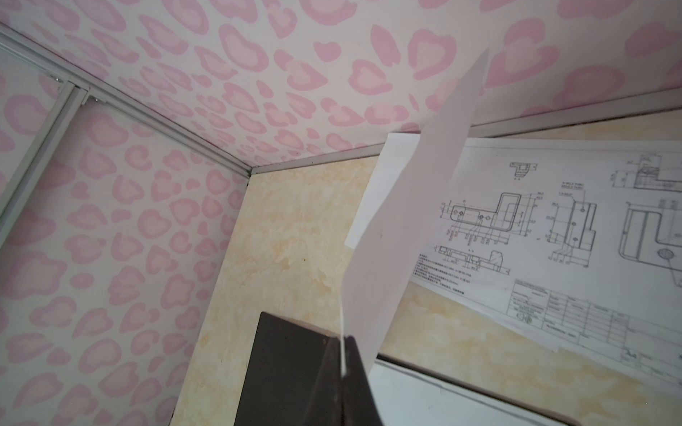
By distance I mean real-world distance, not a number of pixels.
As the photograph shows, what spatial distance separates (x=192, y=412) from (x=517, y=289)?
691 millimetres

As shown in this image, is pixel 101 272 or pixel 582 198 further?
pixel 101 272

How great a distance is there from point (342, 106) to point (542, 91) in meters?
0.272

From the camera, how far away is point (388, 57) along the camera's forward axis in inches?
12.21

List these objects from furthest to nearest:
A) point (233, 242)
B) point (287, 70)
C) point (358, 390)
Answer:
point (233, 242), point (287, 70), point (358, 390)

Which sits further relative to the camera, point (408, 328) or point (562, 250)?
point (408, 328)

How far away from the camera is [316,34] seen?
30.5cm

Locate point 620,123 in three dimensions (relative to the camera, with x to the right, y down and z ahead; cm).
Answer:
(29.9, -9.0, 25.9)

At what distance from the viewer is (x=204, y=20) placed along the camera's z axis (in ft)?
1.075

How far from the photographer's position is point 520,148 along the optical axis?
310mm

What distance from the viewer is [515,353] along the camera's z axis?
0.253 meters

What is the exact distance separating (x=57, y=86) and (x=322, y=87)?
0.553m

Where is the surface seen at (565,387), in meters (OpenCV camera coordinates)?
(0.208, 0.151, 0.225)

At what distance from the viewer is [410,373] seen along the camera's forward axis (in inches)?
11.89

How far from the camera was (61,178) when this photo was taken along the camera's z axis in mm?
508

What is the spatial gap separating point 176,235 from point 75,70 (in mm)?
382

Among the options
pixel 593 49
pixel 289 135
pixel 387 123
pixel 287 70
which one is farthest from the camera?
pixel 289 135

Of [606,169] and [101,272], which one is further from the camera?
[101,272]

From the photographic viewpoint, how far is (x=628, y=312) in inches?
8.51

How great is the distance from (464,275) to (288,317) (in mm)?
321

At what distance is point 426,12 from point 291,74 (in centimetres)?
21.0

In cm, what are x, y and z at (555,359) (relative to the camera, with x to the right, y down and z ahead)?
(20.7, 13.3, 23.4)

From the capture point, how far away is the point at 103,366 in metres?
0.563
